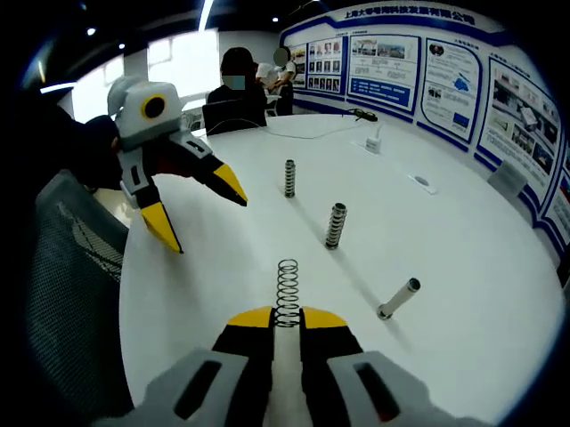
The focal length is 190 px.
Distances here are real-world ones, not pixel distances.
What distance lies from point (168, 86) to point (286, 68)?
7.970ft

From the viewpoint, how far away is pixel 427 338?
0.12 m

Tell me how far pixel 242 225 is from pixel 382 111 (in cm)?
255.0

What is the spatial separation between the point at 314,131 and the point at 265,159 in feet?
0.96

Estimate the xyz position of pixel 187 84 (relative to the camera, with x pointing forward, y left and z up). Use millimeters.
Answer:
(2990, 2288, 3083)

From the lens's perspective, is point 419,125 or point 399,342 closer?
point 399,342

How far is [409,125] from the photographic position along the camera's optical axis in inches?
65.78

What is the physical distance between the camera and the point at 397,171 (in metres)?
0.38

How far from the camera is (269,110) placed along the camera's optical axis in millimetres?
2070

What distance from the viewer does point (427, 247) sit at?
0.688ft

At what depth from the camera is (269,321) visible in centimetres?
8.4

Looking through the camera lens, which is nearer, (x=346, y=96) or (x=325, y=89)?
(x=346, y=96)

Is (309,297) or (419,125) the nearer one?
(309,297)

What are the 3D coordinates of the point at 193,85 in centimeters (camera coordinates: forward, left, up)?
(308.4, 216.1, 308.4)

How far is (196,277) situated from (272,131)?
53.8cm

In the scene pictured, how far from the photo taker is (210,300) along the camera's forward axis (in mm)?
159

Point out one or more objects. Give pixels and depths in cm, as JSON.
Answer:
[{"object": "spring", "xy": [288, 291], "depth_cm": 17.1}]

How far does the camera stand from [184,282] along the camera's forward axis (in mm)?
171
